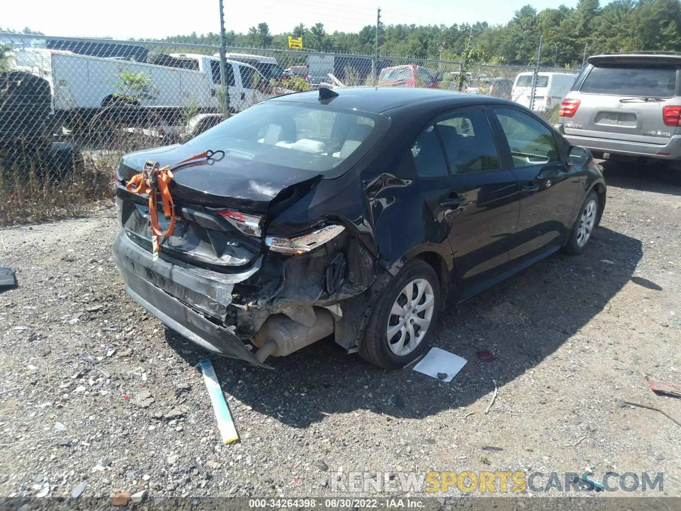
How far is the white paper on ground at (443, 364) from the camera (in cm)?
353.3
